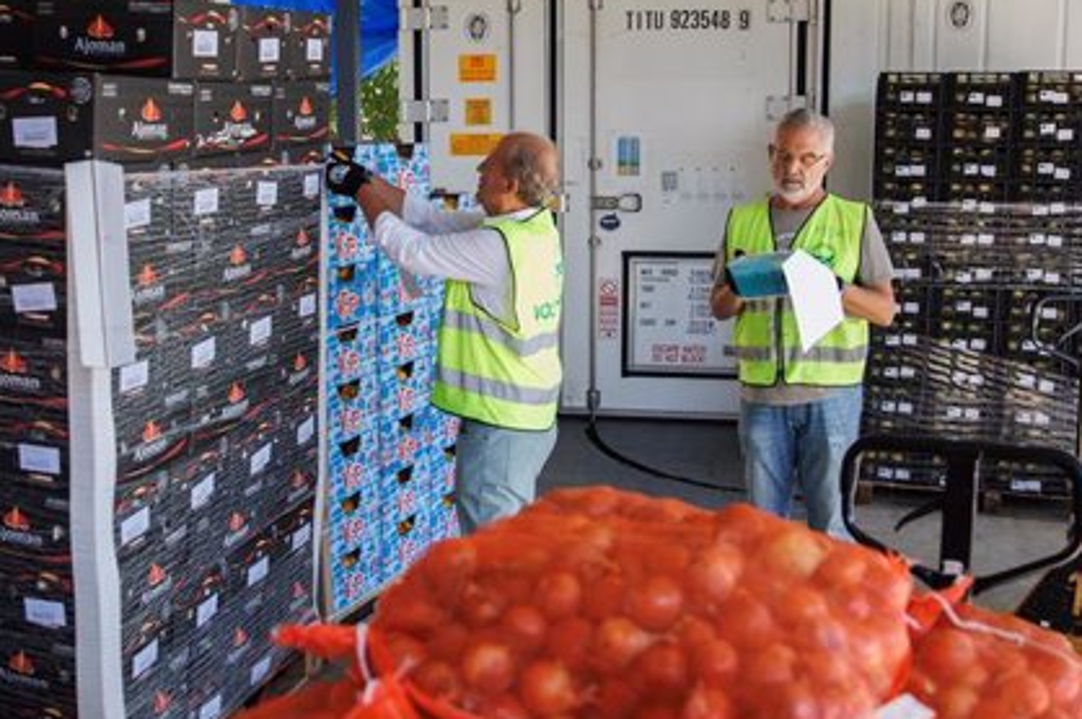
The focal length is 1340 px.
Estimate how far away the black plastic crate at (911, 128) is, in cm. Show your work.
Edge pixels: (875, 126), (940, 130)
True size ~ 37.7 cm
Apparent size = sqrt((940 - 875)**2 + (130 - 126)**2) = 65 px
Distance from the camera = focal length * true size / apparent size = 1340 * 37.7 / 65 = 777.2 cm
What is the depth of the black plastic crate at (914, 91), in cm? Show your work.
Edge pixels: (876, 90), (943, 91)
True size ~ 38.1 cm
Apparent size = sqrt((943 - 876)**2 + (91 - 90)**2) = 67 px
Distance from the camera = focal length * true size / apparent size = 1340 * 38.1 / 67 = 762.0 cm
